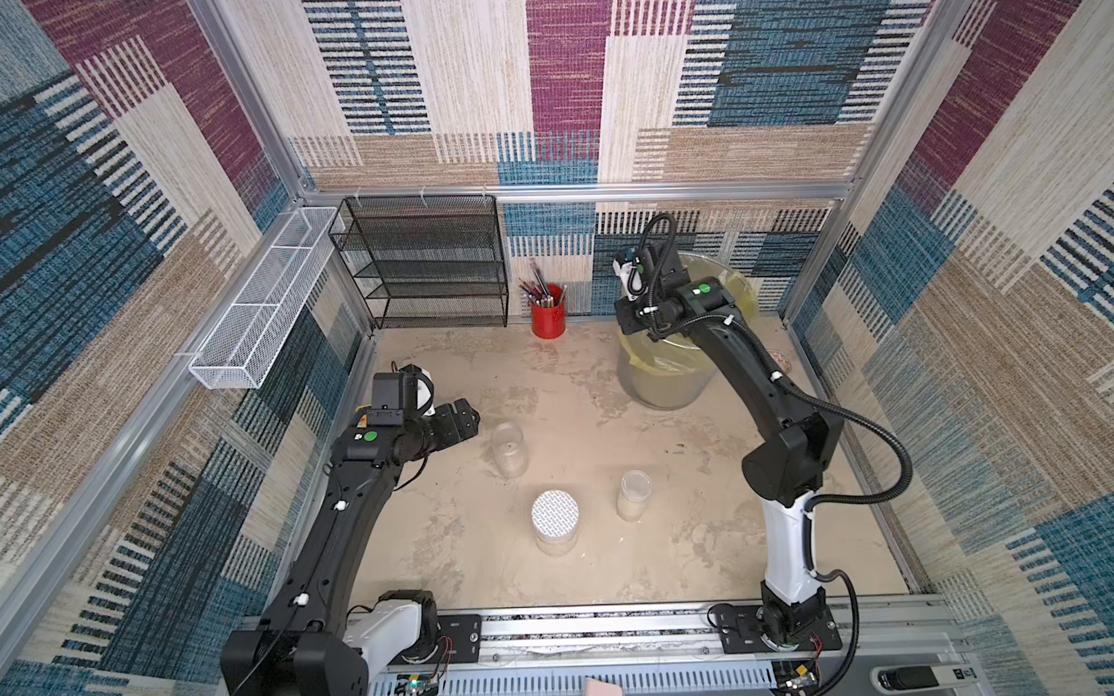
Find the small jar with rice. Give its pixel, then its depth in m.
(632, 504), 0.849 m
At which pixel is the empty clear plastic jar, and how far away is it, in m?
(512, 459), 0.916 m
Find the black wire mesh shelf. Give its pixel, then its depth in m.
(423, 261), 1.124 m
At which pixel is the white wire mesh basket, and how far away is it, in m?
(310, 236), 0.937 m
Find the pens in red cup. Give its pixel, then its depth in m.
(536, 293), 1.142 m
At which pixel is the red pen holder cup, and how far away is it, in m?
(548, 322), 1.160 m
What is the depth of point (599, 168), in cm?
93.8
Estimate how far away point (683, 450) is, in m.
0.98
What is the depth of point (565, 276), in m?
1.18
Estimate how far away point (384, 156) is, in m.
0.90
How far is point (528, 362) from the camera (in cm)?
114.0
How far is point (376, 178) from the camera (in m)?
0.94
